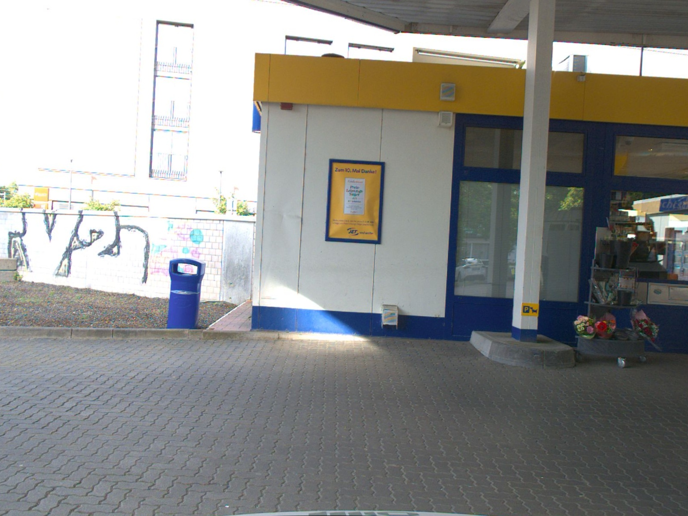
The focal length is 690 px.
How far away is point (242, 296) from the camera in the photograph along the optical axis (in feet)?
46.1

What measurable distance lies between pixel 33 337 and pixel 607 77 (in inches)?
325

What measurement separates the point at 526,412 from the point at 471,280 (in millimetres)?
3421

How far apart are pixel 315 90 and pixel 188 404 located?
460cm

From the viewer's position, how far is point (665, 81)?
30.3 feet

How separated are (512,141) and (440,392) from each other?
161 inches

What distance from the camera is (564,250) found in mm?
9438

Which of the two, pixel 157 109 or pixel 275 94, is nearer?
pixel 275 94

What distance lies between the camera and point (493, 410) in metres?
6.26

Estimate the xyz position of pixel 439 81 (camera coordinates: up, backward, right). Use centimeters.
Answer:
(222, -918, 126)

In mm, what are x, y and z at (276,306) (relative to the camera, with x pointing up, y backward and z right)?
(-622, -9252, -899)

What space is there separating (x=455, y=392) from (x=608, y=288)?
2.96 meters

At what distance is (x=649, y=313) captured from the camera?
8.61 meters

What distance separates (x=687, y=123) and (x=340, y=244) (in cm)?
481

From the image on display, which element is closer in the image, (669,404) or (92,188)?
(669,404)

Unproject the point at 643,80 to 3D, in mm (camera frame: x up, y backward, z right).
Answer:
(2648, -10967, 4675)

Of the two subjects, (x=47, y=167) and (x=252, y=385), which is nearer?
(x=252, y=385)

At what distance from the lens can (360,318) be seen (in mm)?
9280

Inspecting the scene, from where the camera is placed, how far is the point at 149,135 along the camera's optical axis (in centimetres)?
3875

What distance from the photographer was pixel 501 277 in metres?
9.40

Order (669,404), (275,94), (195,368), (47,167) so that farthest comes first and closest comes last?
(47,167)
(275,94)
(195,368)
(669,404)

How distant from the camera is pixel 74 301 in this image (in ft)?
42.2

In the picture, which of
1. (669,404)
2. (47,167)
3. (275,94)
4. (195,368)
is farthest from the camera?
(47,167)
